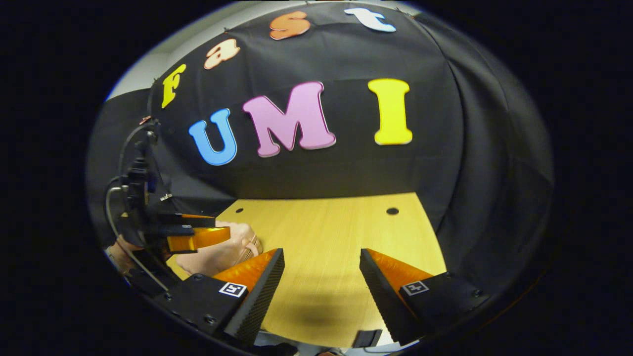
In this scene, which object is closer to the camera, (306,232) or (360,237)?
(360,237)

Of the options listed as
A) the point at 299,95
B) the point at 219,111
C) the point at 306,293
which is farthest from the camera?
the point at 219,111

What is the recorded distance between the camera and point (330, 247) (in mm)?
502

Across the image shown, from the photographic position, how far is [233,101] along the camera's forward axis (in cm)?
58.0

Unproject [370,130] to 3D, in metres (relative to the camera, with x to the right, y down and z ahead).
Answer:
(0.206, -0.229, 0.560)

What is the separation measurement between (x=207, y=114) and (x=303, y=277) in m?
0.942

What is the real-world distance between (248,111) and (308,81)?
0.305 m

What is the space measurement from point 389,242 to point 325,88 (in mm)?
670

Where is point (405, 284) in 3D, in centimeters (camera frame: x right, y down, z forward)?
(5.7, 7.6, 7.0)

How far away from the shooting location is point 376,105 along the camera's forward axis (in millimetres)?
505

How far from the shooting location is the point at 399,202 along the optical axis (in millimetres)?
636

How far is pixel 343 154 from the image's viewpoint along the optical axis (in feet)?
2.087

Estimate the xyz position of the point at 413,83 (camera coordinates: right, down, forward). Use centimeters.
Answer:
(38.0, -44.2, 42.0)

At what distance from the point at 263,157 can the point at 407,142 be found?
644mm

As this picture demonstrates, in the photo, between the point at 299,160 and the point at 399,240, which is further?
the point at 299,160

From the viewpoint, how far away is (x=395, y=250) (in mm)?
413

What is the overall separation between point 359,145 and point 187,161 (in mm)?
1076

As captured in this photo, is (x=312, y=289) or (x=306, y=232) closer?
(x=312, y=289)

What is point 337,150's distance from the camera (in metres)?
0.631

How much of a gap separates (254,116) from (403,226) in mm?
797

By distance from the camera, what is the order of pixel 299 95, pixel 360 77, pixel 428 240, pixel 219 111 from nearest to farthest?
1. pixel 428 240
2. pixel 360 77
3. pixel 299 95
4. pixel 219 111

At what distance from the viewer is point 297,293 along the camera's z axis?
34.2 cm

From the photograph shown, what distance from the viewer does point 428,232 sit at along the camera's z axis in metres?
0.430
